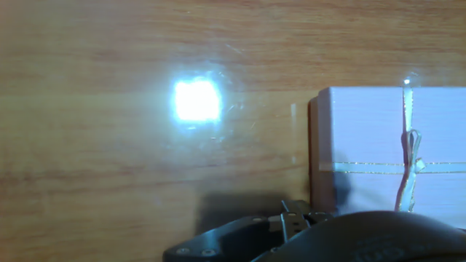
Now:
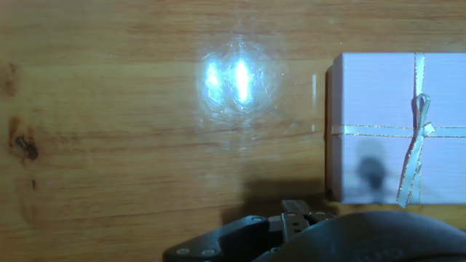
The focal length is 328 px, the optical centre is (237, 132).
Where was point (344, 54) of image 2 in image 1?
[332, 88]
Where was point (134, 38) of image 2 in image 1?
[100, 65]
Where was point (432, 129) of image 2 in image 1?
[423, 165]
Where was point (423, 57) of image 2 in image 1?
[411, 92]
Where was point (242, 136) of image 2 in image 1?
[222, 172]
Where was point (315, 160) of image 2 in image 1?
[300, 196]
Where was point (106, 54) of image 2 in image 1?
[67, 84]
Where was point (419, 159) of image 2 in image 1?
[412, 197]
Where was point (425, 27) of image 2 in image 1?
[404, 58]
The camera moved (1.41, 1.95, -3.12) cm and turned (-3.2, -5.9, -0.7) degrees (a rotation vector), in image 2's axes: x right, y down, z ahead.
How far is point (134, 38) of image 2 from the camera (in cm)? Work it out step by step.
In image 1: (100, 65)
Lens distortion: small
With the camera's turn undone = (100, 65) rotated by (3.2, 5.9, 0.7) degrees = (138, 47)
Disparity in y = 47 - 38 = 9 px, too small to triangulate
Estimated depth ≈ 40.4 cm
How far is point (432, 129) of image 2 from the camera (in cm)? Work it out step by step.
In image 1: (423, 165)
Lens distortion: small
With the camera's turn undone = (423, 165) rotated by (3.2, 5.9, 0.7) degrees = (469, 151)
Disparity in x = 469 - 432 = 37 px
Pixels from centre = 469 - 237 = 232 px
Depth = (focal length * move right - pixels from centre * move ahead) / disparity = (328 * 1.41 - 232 * (-3.12)) / 37 = (462.48 - (-723.84)) / 37 = 1186.32 / 37 = 32.1 cm
